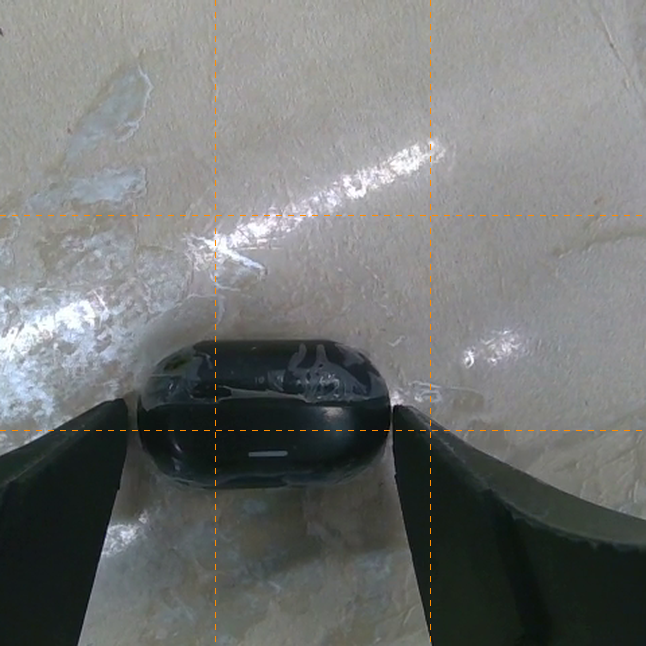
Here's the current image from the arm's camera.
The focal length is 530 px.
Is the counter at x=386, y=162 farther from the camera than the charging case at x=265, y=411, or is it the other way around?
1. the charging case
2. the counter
2. the counter
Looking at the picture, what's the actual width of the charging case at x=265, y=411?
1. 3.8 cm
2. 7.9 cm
1. 3.8 cm
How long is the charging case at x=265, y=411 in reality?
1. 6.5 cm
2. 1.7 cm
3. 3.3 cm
1. 6.5 cm
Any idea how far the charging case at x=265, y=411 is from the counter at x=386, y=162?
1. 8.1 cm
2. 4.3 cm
1. 8.1 cm
